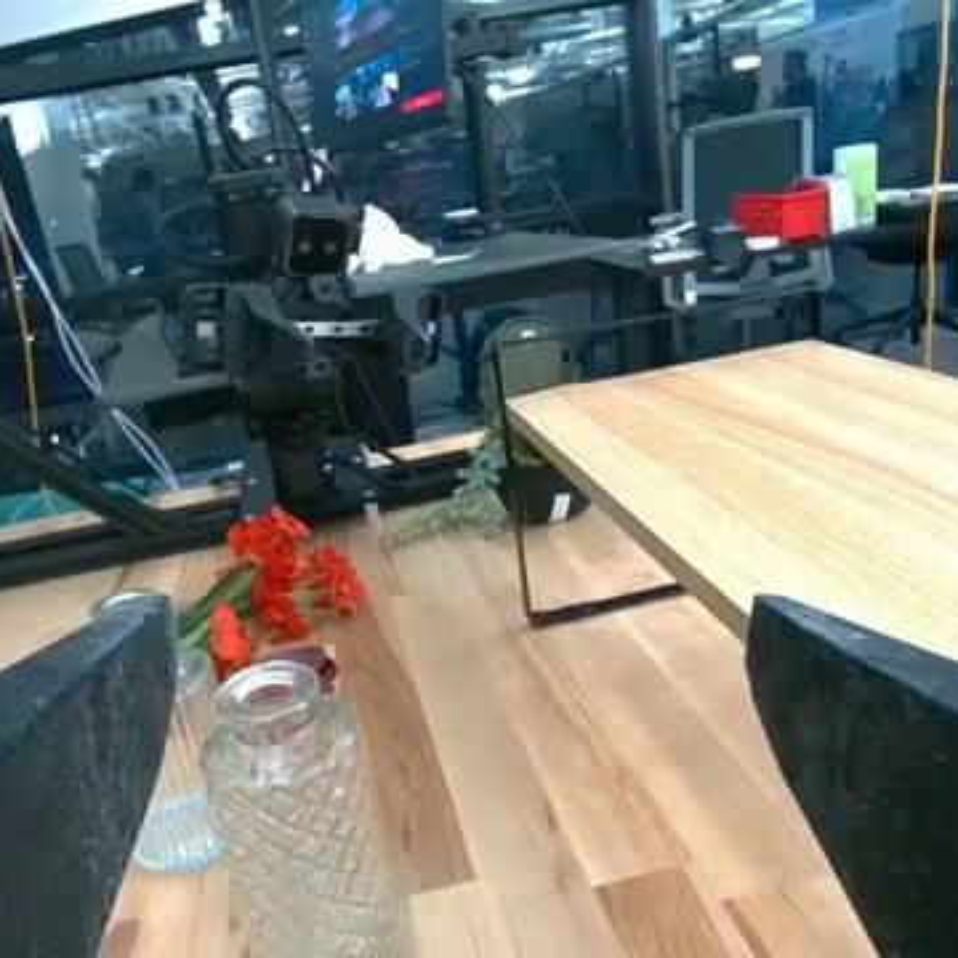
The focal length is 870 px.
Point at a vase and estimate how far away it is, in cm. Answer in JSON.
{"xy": [286, 767], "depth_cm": 27.0}
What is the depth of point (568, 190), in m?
3.65
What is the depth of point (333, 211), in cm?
58.6
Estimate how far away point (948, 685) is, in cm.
7.8
